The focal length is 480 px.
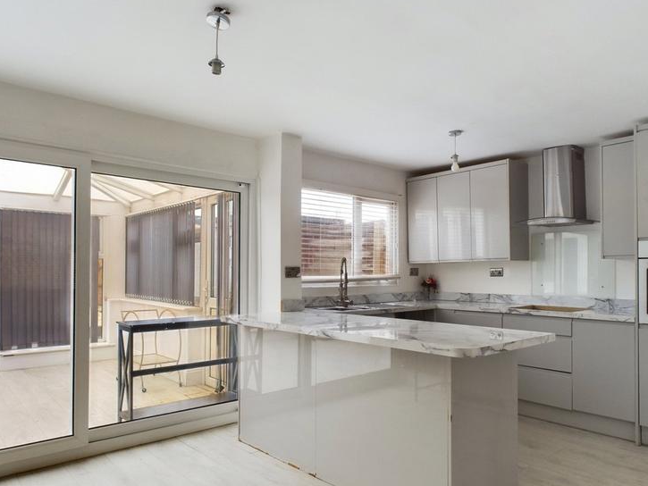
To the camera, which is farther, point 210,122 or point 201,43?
point 210,122

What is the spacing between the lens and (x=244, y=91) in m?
3.23

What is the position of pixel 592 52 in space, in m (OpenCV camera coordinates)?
(1.45, -1.03, 2.49)

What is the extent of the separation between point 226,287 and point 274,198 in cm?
92

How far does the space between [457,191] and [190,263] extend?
113 inches

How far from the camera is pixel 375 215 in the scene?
537cm

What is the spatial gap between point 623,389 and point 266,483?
2789 mm

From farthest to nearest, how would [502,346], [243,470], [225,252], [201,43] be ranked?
[225,252] > [243,470] > [201,43] > [502,346]

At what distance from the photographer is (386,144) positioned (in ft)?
14.6

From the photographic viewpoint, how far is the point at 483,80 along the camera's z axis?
2931 millimetres

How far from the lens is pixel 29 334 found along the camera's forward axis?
334 cm

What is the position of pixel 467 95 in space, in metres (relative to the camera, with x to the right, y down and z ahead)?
(0.97, -1.00, 3.18)

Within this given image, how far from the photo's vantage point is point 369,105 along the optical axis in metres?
3.43

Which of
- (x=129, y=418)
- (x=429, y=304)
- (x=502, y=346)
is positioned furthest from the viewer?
(x=429, y=304)

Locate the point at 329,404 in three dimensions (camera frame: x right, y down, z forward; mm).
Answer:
(37, 980, 2876)

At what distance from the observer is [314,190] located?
15.8 feet

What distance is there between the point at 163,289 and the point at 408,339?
2486mm

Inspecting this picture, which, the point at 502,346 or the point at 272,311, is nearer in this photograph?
the point at 502,346

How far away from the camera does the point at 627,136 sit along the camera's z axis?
3921 mm

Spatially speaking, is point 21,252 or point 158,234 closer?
point 21,252

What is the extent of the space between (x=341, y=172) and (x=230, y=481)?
313cm

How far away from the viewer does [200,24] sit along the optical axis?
236cm

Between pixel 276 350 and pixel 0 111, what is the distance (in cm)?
233
